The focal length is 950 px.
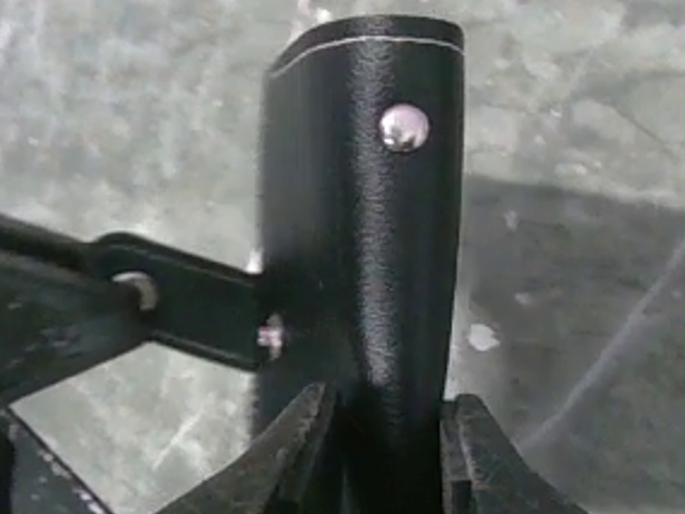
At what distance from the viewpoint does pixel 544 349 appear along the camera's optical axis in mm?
204

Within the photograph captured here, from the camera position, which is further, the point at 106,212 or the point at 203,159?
the point at 106,212

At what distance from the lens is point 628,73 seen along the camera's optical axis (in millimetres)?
185

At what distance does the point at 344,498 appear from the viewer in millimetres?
141

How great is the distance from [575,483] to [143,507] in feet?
0.620

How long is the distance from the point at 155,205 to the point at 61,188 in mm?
66

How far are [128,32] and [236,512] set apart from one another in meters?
0.258

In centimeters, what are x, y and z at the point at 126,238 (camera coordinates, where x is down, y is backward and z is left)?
(-0.4, -20.3, 4.5)

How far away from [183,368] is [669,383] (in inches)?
6.94

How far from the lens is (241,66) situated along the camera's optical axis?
279 mm

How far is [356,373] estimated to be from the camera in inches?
5.35

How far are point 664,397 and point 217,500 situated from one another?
114mm

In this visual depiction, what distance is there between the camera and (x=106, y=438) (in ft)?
1.169

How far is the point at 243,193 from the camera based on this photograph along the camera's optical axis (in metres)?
0.282

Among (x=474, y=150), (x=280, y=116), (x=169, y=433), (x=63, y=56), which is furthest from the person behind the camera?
(x=63, y=56)

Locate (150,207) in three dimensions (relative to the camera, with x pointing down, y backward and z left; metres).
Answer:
(-0.016, -0.322, 0.063)

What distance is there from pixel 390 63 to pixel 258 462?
0.056m

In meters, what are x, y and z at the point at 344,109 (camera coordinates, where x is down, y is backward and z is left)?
(-0.020, -0.133, -0.001)

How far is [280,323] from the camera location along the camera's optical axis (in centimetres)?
17.7

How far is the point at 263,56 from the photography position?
27.2 cm

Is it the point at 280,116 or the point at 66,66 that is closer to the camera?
the point at 280,116

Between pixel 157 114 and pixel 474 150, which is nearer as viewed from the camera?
pixel 474 150

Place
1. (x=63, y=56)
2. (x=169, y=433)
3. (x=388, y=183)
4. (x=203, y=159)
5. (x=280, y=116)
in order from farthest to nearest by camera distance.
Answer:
(x=63, y=56) → (x=169, y=433) → (x=203, y=159) → (x=280, y=116) → (x=388, y=183)
